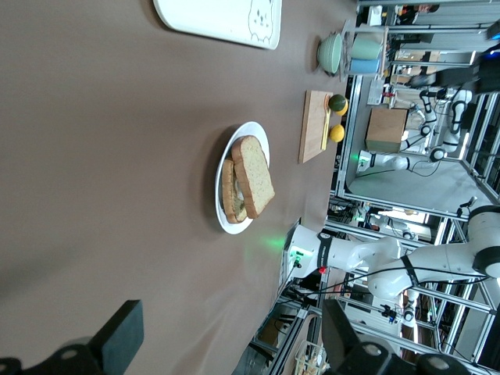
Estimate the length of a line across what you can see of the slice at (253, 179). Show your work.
Actual span ≈ 14.0 cm
Endpoints: (242, 136), (262, 210)
Span in pixels = √((262 − 242)² + (210 − 136)²) = 77 px
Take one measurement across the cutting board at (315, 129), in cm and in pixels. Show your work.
Actual span ≈ 23.5 cm
Endpoints: (312, 158), (319, 92)
Span in pixels = √((319 − 312)² + (158 − 92)²) = 66 px
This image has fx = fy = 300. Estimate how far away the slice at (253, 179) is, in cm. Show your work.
Distance from the camera = focal length × actual span / span in pixels = 300 × 14.0 / 77 = 54.5 cm
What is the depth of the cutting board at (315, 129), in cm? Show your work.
Distance from the camera = focal length × actual span / span in pixels = 300 × 23.5 / 66 = 106.8 cm
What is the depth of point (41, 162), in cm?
27.3
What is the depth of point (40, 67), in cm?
25.7
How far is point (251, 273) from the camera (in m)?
0.832
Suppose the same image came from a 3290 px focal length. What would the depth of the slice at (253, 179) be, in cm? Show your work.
Distance from the camera = focal length × actual span / span in pixels = 3290 × 14.0 / 77 = 598.2 cm
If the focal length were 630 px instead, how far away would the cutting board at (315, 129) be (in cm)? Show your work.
Distance from the camera = focal length × actual span / span in pixels = 630 × 23.5 / 66 = 224.3 cm
